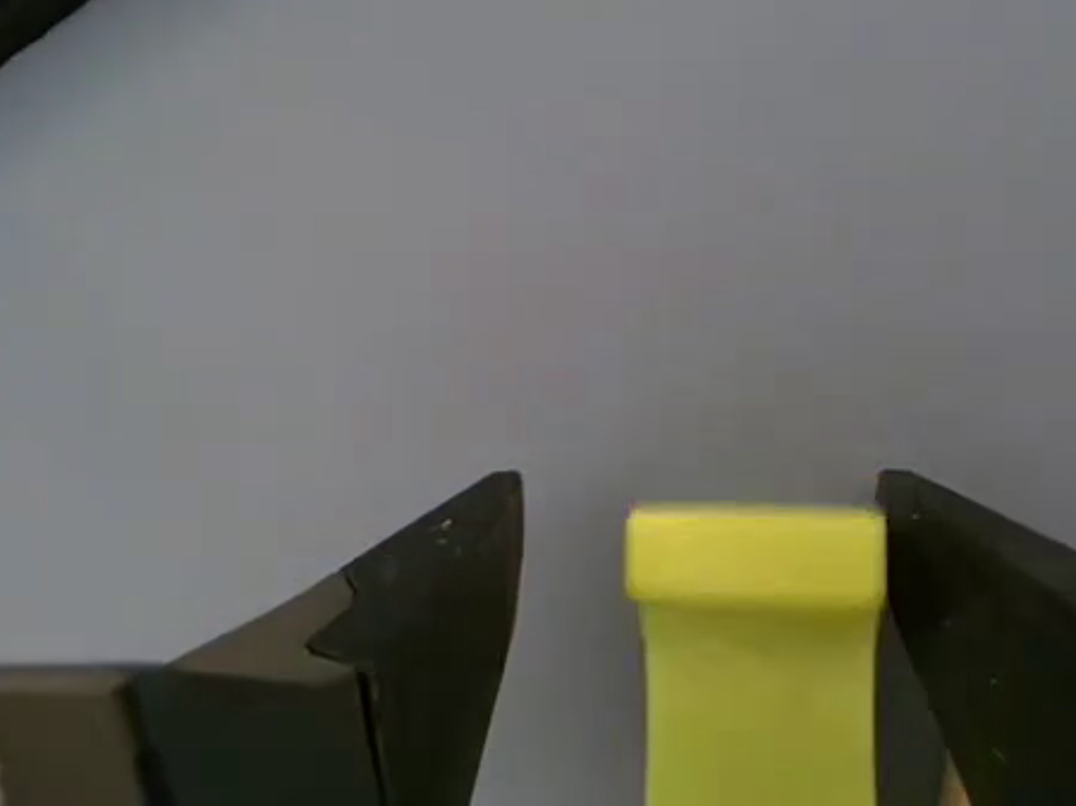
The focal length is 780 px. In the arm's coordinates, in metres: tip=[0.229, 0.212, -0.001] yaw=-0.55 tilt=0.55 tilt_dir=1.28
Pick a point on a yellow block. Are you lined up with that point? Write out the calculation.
Yellow block: at (754, 642)
Where the gripper would land: (699, 518)
Offset right in the picture: about 0.007 m
Offset up in the picture: about -0.015 m
Picture right, in the arm's axes = (cos(yaw), sin(yaw)) = (cos(-0.55), sin(-0.55)) = (0.853, -0.523)
Picture up, in the arm's axes = (-sin(yaw), cos(yaw)) = (0.523, 0.853)
Move = offset right * picture right + offset up * picture up = 0.007 * (0.853, -0.523) + (-0.015) * (0.523, 0.853) = (-0.002, -0.016) m
Target = tip + move = (0.229, 0.212) + (-0.002, -0.016) = (0.227, 0.196) m
Distance to move = sqrt((-0.002)^2 + (-0.016)^2) = 0.016 m
Lined up (within 0.02 m)? 0.016 < 0.02, so yes
